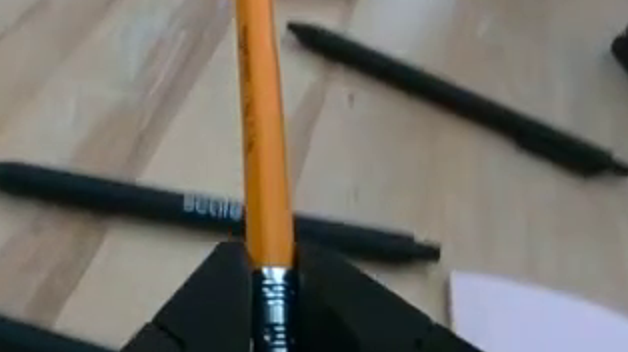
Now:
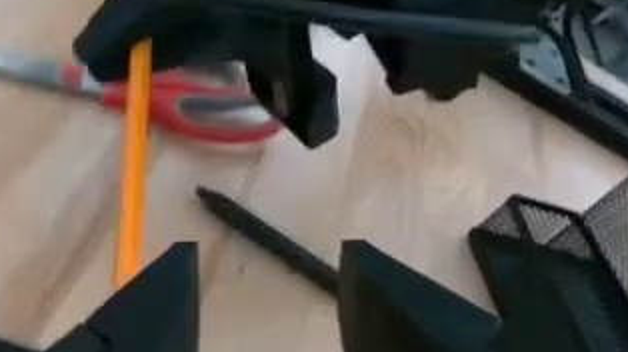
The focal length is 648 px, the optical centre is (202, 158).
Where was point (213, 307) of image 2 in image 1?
[326, 136]
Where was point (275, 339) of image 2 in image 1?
[403, 162]
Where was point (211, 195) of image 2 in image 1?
[305, 30]
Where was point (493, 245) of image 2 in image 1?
out of view
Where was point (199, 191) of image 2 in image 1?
[291, 27]
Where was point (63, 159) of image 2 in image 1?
[138, 13]
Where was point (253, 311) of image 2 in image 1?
[373, 137]
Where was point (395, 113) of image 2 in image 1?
out of view
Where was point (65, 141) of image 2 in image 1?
out of view
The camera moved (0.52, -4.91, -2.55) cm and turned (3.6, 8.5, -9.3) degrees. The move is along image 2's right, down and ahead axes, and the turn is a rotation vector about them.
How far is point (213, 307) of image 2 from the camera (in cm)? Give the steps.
Same point in image 1: (326, 136)
Lens distortion: small
Corrected for the turn = (326, 136) rotated by (-3.6, -8.5, 9.3) degrees = (227, 189)
Shift in y = 189 - 307 = -118 px
Pixels from centre = 189 - 158 = 31 px
Depth = (focal length * move down - pixels from centre * move ahead) / shift = (648 * (-4.91) - 31 * (-2.55)) / (-118) = (-3181.68 - (-79.05)) / (-118) = -3102.63 / (-118) = 26.3 cm
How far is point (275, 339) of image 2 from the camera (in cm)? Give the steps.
Same point in image 1: (403, 162)
Lens distortion: small
Corrected for the turn = (403, 162) rotated by (-3.6, -8.5, 9.3) degrees = (296, 226)
Shift in y = 226 - 339 = -113 px
Pixels from centre = 226 - 158 = 68 px
Depth = (focal length * move down - pixels from centre * move ahead) / shift = (648 * (-4.91) - 68 * (-2.55)) / (-113) = (-3181.68 - (-173.4)) / (-113) = -3008.28 / (-113) = 26.6 cm
